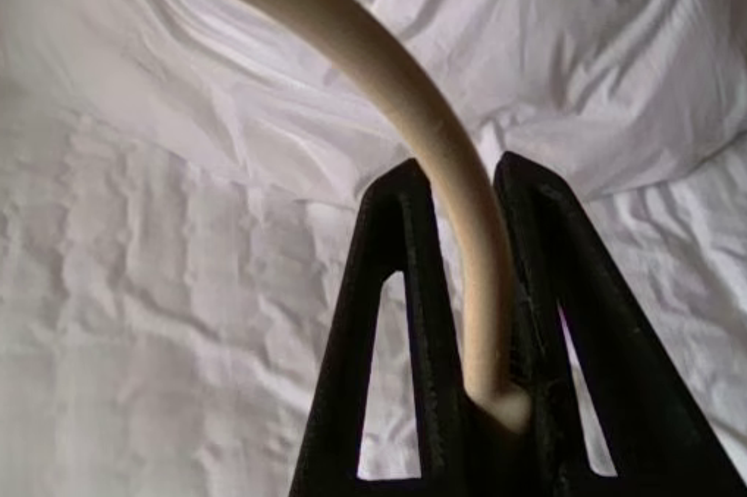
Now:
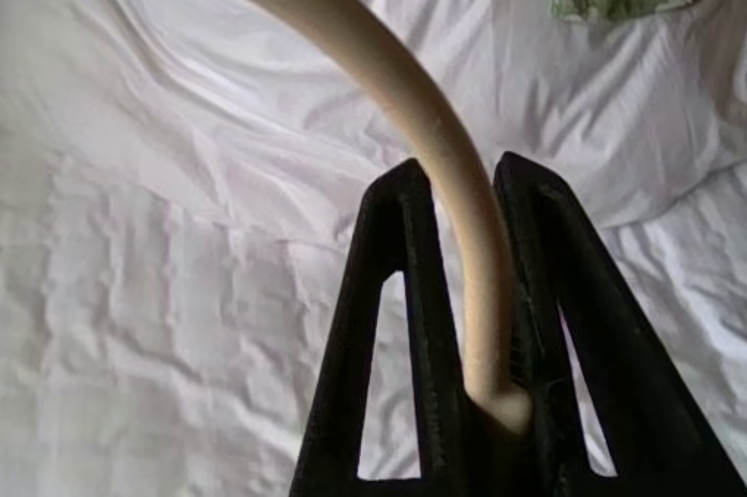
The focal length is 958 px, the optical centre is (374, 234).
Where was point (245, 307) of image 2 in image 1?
[264, 266]
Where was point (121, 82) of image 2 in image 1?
[138, 39]
